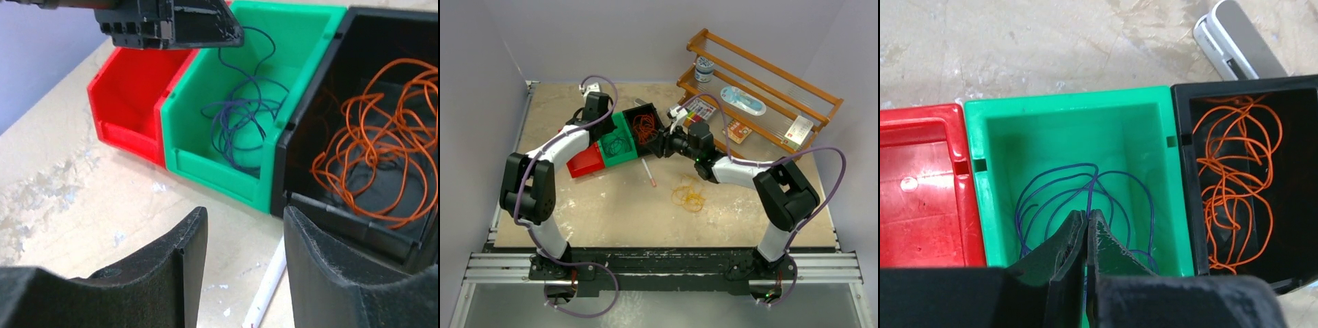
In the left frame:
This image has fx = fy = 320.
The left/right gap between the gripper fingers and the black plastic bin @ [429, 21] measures 13.5 centimeters right.
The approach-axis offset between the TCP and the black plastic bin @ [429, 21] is 15.4 centimeters.
